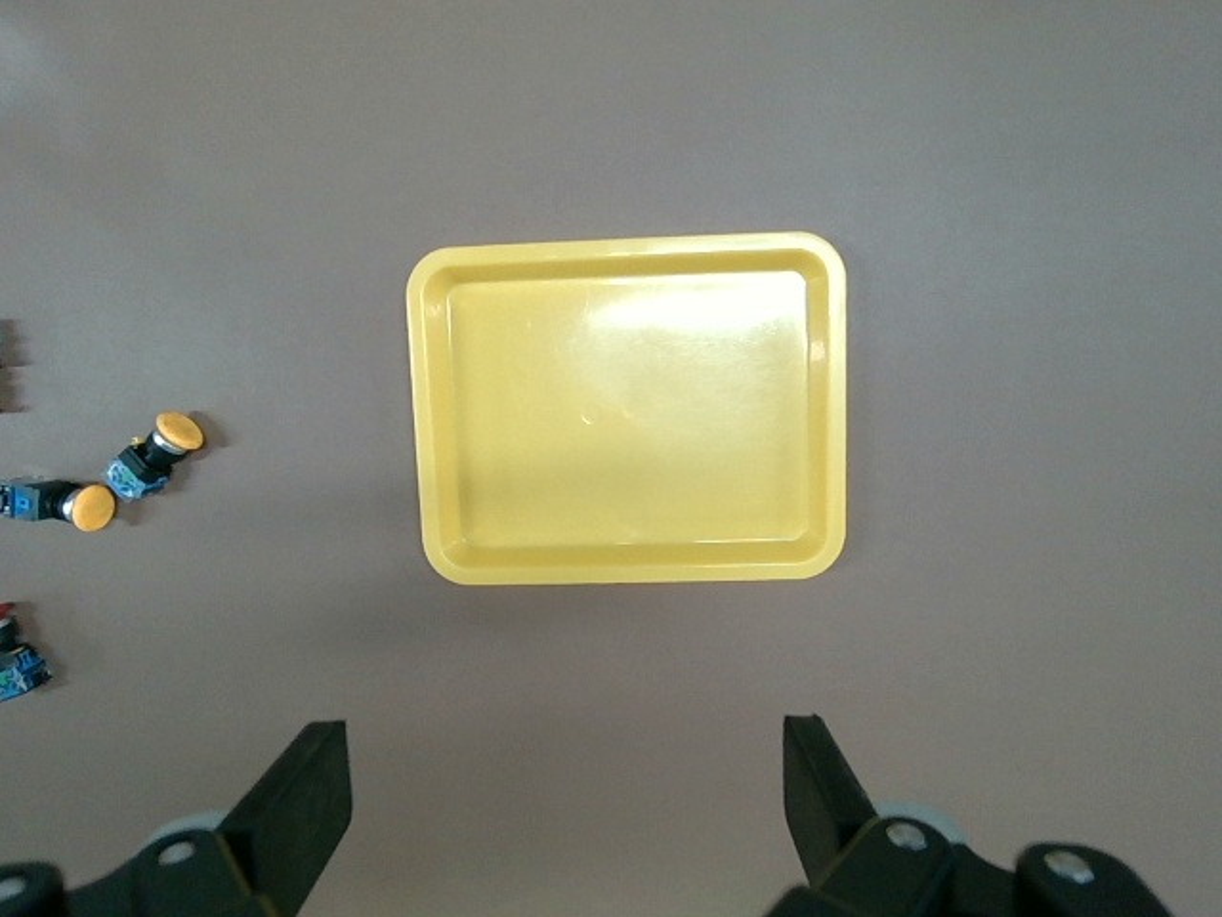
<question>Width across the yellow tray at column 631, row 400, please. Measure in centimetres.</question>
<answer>33.2 centimetres.</answer>
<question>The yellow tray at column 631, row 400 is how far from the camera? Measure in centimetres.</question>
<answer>59.0 centimetres.</answer>
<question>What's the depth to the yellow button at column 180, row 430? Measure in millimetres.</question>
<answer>592 millimetres.</answer>
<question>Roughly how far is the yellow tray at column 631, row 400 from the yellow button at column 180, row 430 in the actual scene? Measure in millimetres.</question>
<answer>364 millimetres.</answer>
